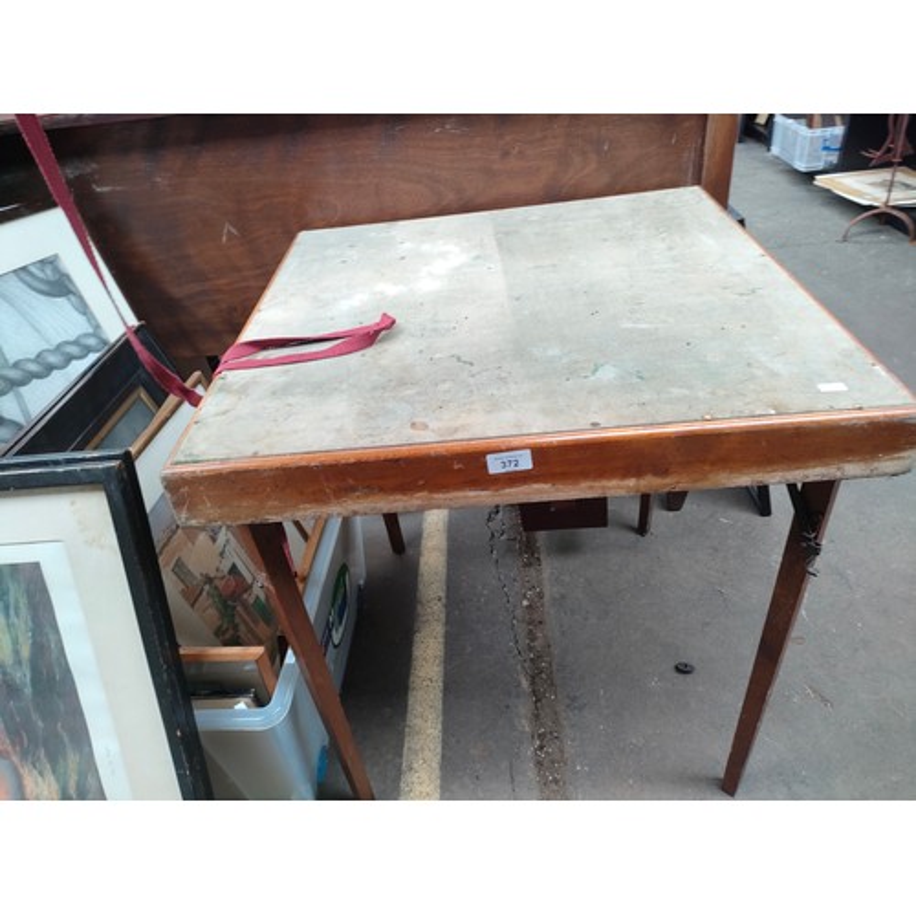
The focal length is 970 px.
Prompt: Tell me the width of the table leg at x=777, y=623 in the real world. Tell me briefly.
Response: 0.04 m

Prompt: Is the framed picture at x=202, y=554 farther from the camera than the table leg at x=777, y=623, or is it the other way around? Answer in a sentence.
Response: The framed picture is more distant.

Prompt: So how far away from us is the white plastic tub at x=290, y=713 in this picture? Tell me briefly.
Response: About 1.56 m.

Prompt: What's the depth to the red fabric strap at x=83, y=237? Answer in a sentence.
Response: The red fabric strap at x=83, y=237 sits about 1.52 m away.

